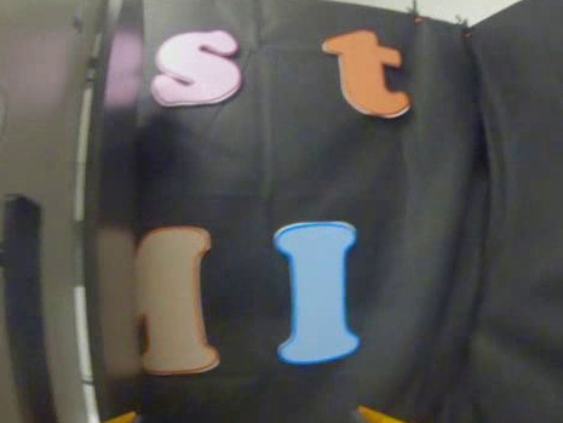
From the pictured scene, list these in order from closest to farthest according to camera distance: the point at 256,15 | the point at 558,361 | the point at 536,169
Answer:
the point at 558,361 < the point at 536,169 < the point at 256,15

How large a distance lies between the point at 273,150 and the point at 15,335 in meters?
0.719

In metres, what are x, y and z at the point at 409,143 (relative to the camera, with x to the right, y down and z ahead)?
(0.303, -0.186, 0.872)

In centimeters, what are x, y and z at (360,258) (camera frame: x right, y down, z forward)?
(16.4, 10.8, 78.7)

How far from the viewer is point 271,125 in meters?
0.807

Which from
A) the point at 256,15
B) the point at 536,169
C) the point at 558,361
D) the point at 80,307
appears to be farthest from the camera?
the point at 256,15

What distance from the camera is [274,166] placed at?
0.786 meters

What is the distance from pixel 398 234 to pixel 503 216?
0.291m

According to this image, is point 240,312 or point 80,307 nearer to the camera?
point 80,307

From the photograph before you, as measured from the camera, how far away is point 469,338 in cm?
82.5

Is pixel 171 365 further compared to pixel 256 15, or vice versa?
pixel 256 15

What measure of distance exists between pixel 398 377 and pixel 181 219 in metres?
0.604

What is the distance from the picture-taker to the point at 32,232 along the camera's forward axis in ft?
0.396

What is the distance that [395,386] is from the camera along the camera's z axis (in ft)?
2.480

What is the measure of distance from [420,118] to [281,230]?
48.1 cm

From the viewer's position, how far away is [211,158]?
76.3cm

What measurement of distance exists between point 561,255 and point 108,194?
32.76 inches

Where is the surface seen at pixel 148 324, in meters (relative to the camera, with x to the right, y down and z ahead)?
(-0.245, 0.233, 0.655)

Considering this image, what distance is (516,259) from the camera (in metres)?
0.770

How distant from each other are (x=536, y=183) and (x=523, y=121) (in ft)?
0.620

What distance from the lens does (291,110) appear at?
2.706 feet

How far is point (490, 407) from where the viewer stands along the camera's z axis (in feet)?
2.324

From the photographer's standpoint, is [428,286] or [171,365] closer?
[171,365]
